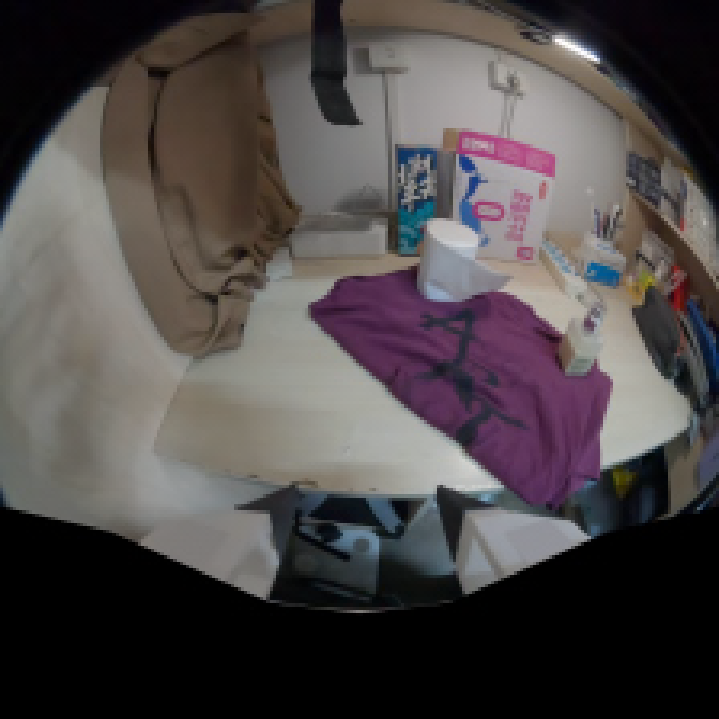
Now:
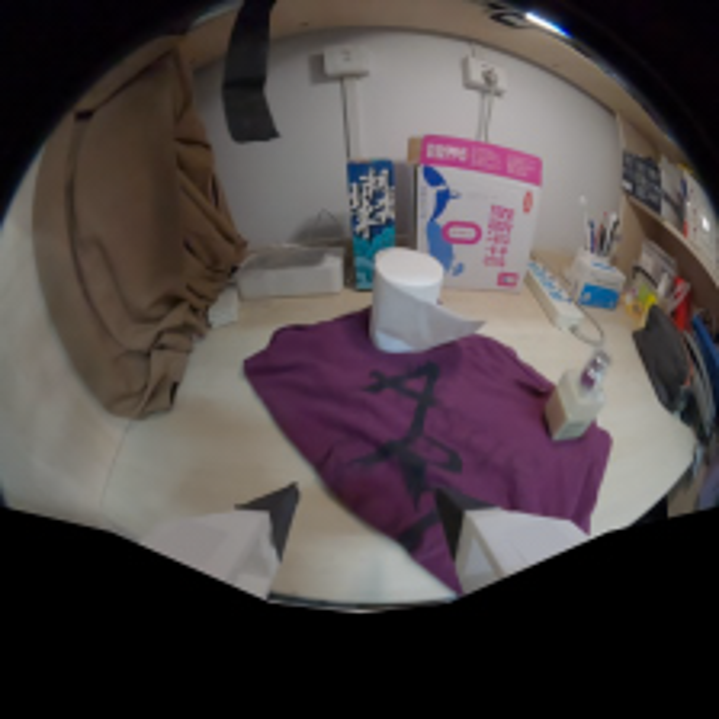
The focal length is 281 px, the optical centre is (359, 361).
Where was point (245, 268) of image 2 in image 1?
[299, 230]
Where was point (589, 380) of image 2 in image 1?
[590, 324]
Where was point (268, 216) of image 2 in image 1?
[313, 188]
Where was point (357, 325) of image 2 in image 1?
[407, 279]
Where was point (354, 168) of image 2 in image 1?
[403, 151]
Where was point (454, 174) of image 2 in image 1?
[483, 164]
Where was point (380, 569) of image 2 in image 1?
[443, 461]
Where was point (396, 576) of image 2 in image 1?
[456, 467]
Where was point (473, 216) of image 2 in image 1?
[498, 198]
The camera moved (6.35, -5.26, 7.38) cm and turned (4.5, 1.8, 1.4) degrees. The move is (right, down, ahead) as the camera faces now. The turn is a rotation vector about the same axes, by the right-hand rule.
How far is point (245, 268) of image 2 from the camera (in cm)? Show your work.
In image 1: (299, 230)
Lens distortion: too large to triangulate
Estimated depth ≈ 46.8 cm
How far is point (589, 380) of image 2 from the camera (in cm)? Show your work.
In image 1: (590, 324)
Lens distortion: too large to triangulate
Estimated depth ≈ 20.3 cm
